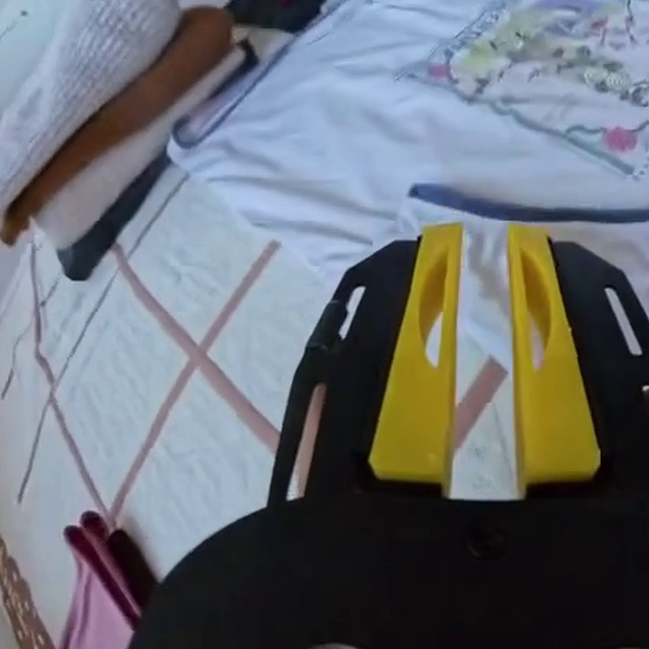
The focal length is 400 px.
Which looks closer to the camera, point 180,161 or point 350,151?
point 350,151

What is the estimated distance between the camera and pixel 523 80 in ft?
0.811

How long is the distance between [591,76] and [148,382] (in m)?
0.467

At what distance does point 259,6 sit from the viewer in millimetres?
523

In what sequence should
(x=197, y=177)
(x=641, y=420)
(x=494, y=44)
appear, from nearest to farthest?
1. (x=641, y=420)
2. (x=494, y=44)
3. (x=197, y=177)

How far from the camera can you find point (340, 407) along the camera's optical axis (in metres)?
0.080

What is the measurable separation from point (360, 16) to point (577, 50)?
0.310m

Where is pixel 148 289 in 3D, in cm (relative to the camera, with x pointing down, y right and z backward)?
(-2.9, -19.0, -42.4)

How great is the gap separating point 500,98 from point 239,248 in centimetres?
25.7

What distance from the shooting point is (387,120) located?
1.027ft

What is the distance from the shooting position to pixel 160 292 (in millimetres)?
409

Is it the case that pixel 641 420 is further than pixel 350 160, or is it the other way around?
pixel 350 160

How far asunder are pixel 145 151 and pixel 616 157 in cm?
51.7

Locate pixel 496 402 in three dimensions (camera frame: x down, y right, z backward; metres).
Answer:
(0.045, 0.089, -0.202)

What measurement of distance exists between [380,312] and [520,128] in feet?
0.761

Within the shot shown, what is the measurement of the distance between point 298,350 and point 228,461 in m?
0.096

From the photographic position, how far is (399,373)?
81mm

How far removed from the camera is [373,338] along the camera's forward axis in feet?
0.292

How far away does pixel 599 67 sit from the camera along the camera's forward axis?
212 millimetres

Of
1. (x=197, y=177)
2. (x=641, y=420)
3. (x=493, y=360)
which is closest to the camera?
(x=641, y=420)

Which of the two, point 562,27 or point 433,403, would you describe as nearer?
point 433,403

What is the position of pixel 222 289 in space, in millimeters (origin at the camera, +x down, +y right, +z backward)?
(-27, -89, -354)

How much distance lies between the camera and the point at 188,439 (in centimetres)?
32.0
